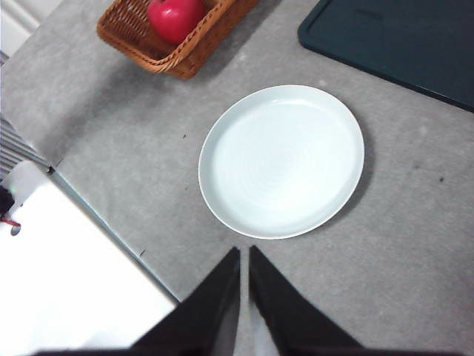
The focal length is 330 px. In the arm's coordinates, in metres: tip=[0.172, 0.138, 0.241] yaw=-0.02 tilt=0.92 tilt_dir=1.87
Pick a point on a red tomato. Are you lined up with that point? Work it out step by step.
Red tomato: pixel (173, 18)
Going straight down, the gripper lands at: (331, 315)
Gap right in the image ≈ -0.157 m
Gap up in the image ≈ 0.371 m
Image right, in the arm's axes = (cos(yaw), sin(yaw)) = (cos(-0.02), sin(-0.02)) = (1.000, -0.020)
Image up, in the arm's axes = (-sin(yaw), cos(yaw)) = (0.020, 1.000)
Move = gap right * image right + gap up * image up = -0.157 * (1.000, -0.020) + 0.371 * (0.020, 1.000) = (-0.150, 0.374) m
Goal = tip + move = (0.172, 0.138) + (-0.150, 0.374) = (0.022, 0.512) m
Length of the move = sqrt((-0.150)^2 + 0.374^2) = 0.403 m
Lined up (within 0.02 m)? 0.403 >= 0.02, so no
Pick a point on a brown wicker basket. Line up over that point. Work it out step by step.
Brown wicker basket: pixel (184, 55)
Going straight down, the gripper lands at: (331, 315)
Gap right in the image ≈ -0.136 m
Gap up in the image ≈ 0.298 m
Image right, in the arm's axes = (cos(yaw), sin(yaw)) = (cos(-0.02), sin(-0.02)) = (1.000, -0.020)
Image up, in the arm's axes = (-sin(yaw), cos(yaw)) = (0.020, 1.000)
Move = gap right * image right + gap up * image up = -0.136 * (1.000, -0.020) + 0.298 * (0.020, 1.000) = (-0.130, 0.301) m
Goal = tip + move = (0.172, 0.138) + (-0.130, 0.301) = (0.042, 0.439) m
Length of the move = sqrt((-0.130)^2 + 0.301^2) = 0.328 m
Already lined up (within 0.02 m)? 0.328 >= 0.02, so no
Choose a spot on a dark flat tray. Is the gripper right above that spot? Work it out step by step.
Dark flat tray: pixel (400, 44)
Going straight down, the gripper lands at: (331, 315)
Gap right in the image ≈ 0.111 m
Gap up in the image ≈ 0.282 m
Image right, in the arm's axes = (cos(yaw), sin(yaw)) = (cos(-0.02), sin(-0.02)) = (1.000, -0.020)
Image up, in the arm's axes = (-sin(yaw), cos(yaw)) = (0.020, 1.000)
Move = gap right * image right + gap up * image up = 0.111 * (1.000, -0.020) + 0.282 * (0.020, 1.000) = (0.117, 0.280) m
Goal = tip + move = (0.172, 0.138) + (0.117, 0.280) = (0.289, 0.418) m
Length of the move = sqrt(0.117^2 + 0.280^2) = 0.303 m
Lined up (within 0.02 m)? 0.303 >= 0.02, so no
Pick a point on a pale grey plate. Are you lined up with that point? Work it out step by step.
Pale grey plate: pixel (281, 159)
Going straight down, the gripper lands at: (331, 315)
Gap right in the image ≈ -0.034 m
Gap up in the image ≈ 0.163 m
Image right, in the arm's axes = (cos(yaw), sin(yaw)) = (cos(-0.02), sin(-0.02)) = (1.000, -0.020)
Image up, in the arm's axes = (-sin(yaw), cos(yaw)) = (0.020, 1.000)
Move = gap right * image right + gap up * image up = -0.034 * (1.000, -0.020) + 0.163 * (0.020, 1.000) = (-0.031, 0.164) m
Goal = tip + move = (0.172, 0.138) + (-0.031, 0.164) = (0.141, 0.302) m
Length of the move = sqrt((-0.031)^2 + 0.164^2) = 0.167 m
Lined up (within 0.02 m)? 0.167 >= 0.02, so no
